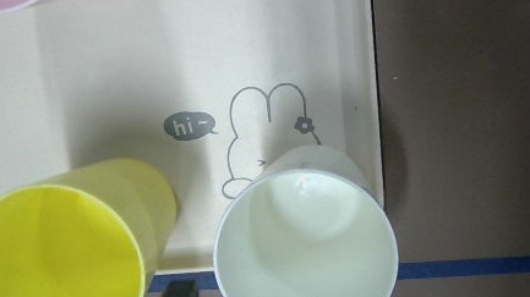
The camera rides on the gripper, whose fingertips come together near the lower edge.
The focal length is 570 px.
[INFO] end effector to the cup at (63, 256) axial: 0.120 m
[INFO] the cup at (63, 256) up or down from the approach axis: down
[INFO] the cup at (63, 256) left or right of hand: left
